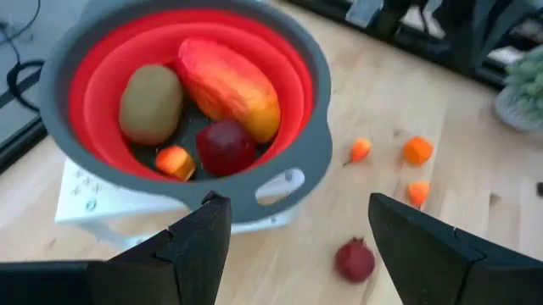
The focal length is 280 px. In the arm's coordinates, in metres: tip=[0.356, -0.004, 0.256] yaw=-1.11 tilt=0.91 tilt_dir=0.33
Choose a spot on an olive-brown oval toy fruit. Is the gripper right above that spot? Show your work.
Olive-brown oval toy fruit: pixel (151, 100)
Spot straight below the gripper: (249, 282)
Error right in the picture ~ -0.097 m
Error up in the picture ~ 0.112 m
Picture right, in the arm's axes = (cos(yaw), sin(yaw)) = (cos(-1.11), sin(-1.11)) = (0.445, -0.896)
Picture up, in the arm's axes = (-sin(yaw), cos(yaw)) = (0.896, 0.445)
Move = error right * picture right + error up * picture up = -0.097 * (0.445, -0.896) + 0.112 * (0.896, 0.445) = (0.057, 0.137) m
Target = tip + move = (0.356, -0.004) + (0.057, 0.137) = (0.413, 0.133) m
Length of the move = sqrt(0.057**2 + 0.137**2) = 0.148 m
Lined up (within 0.02 m)? 0.148 >= 0.02, so no
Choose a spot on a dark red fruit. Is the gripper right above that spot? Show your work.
Dark red fruit: pixel (355, 261)
Spot straight below the gripper: (249, 282)
Error right in the picture ~ 0.119 m
Error up in the picture ~ 0.020 m
Picture right, in the arm's axes = (cos(yaw), sin(yaw)) = (cos(-1.11), sin(-1.11)) = (0.445, -0.896)
Picture up, in the arm's axes = (-sin(yaw), cos(yaw)) = (0.896, 0.445)
Move = error right * picture right + error up * picture up = 0.119 * (0.445, -0.896) + 0.020 * (0.896, 0.445) = (0.071, -0.098) m
Target = tip + move = (0.356, -0.004) + (0.071, -0.098) = (0.427, -0.102) m
Length of the move = sqrt(0.071**2 + (-0.098)**2) = 0.121 m
Lined up (within 0.02 m)? 0.121 >= 0.02, so no
